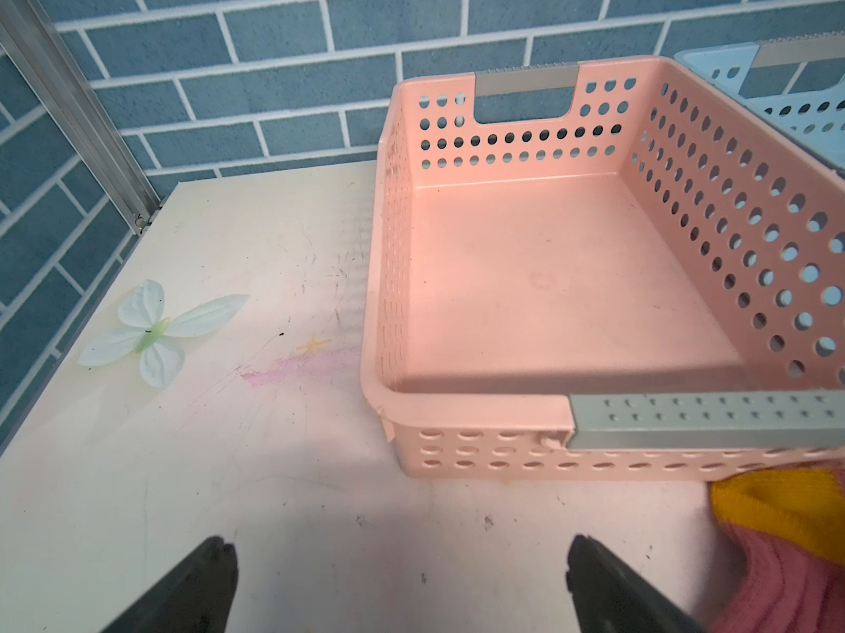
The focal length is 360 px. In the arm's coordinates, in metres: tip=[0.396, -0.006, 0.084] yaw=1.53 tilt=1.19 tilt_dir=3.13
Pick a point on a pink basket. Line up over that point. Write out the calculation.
Pink basket: pixel (631, 258)
Going straight down, the gripper lands at: (414, 587)
Error right in the image ≈ 0.163 m
Error up in the image ≈ 0.185 m
Image right, in the arm's axes = (cos(yaw), sin(yaw)) = (cos(1.53), sin(1.53)) = (0.041, 0.999)
Image up, in the arm's axes = (-sin(yaw), cos(yaw)) = (-0.999, 0.041)
Move = error right × image right + error up × image up = 0.163 × (0.041, 0.999) + 0.185 × (-0.999, 0.041) = (-0.178, 0.170) m
New position = tip + move = (0.396, -0.006) + (-0.178, 0.170) = (0.218, 0.164) m
Length of the move = √((-0.178)² + 0.170²) = 0.246 m
Already lined up (within 0.02 m)? 0.246 ≥ 0.02, so no
